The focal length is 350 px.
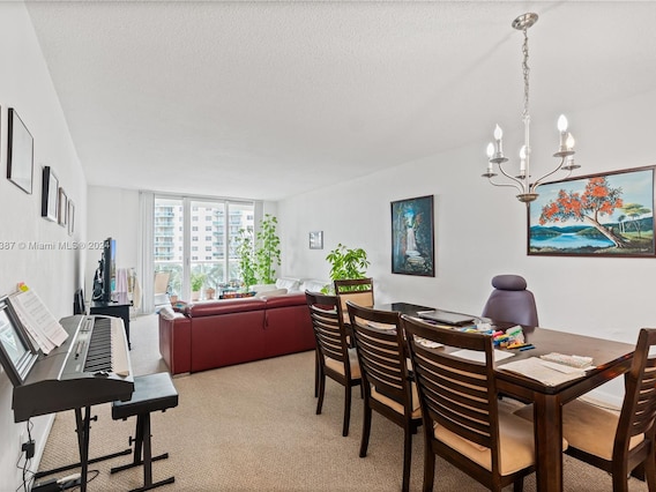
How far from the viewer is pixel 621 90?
9.00 feet

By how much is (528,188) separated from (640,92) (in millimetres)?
1644

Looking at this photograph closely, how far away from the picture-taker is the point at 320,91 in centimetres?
276

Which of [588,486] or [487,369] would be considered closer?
[487,369]

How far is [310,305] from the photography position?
110 inches

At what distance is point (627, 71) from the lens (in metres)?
2.44

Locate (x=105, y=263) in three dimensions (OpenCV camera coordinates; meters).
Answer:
(-2.65, 0.21, 4.22)

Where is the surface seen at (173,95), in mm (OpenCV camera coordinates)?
(-1218, -1191, 2794)

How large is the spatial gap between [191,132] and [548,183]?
141 inches

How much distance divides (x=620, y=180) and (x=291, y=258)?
20.2 feet

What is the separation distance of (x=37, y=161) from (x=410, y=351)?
2.43 metres

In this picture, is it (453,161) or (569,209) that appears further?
(453,161)

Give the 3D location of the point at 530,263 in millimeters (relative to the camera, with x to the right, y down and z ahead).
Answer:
(2040, 180, 3521)

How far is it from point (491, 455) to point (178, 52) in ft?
8.91

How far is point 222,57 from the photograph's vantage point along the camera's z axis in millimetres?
2257

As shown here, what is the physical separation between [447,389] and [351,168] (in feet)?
13.6

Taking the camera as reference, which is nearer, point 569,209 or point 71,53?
point 71,53

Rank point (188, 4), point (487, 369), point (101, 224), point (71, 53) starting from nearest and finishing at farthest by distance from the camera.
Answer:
point (487, 369) < point (188, 4) < point (71, 53) < point (101, 224)

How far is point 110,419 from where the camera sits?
276cm

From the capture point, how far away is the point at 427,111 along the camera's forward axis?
124 inches

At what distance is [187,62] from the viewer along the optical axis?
2324mm

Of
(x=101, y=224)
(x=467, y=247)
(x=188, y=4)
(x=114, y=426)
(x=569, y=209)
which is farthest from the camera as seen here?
(x=101, y=224)

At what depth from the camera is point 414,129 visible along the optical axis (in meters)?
3.62
